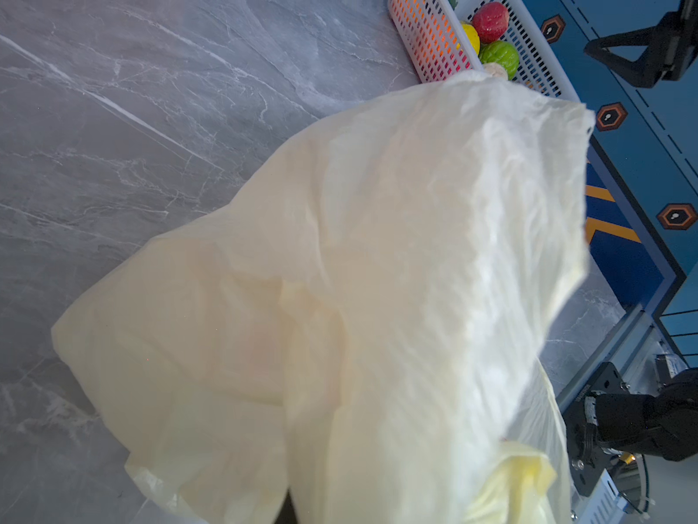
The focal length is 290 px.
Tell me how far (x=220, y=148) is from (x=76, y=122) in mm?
120

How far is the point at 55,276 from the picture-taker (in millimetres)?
202

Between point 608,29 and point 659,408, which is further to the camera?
point 608,29

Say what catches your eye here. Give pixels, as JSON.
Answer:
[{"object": "pale film", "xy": [373, 295]}]

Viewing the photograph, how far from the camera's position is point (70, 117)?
0.24 meters

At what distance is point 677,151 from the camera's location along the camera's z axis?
1.728 feet

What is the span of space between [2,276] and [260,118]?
261 mm

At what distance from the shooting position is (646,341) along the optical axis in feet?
1.89

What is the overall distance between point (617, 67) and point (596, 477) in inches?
18.32

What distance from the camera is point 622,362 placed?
20.30 inches

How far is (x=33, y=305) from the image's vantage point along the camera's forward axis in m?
0.19

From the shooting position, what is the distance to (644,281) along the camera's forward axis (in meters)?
0.60

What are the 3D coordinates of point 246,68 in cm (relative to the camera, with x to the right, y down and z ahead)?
(-12.7, -22.2, 34.8)

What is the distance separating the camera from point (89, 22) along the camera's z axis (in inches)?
10.80

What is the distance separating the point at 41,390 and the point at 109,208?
13.2cm

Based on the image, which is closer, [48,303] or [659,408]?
[48,303]

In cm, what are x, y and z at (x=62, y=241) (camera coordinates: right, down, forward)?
(-22.1, -1.5, 21.0)

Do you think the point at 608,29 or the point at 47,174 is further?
the point at 608,29
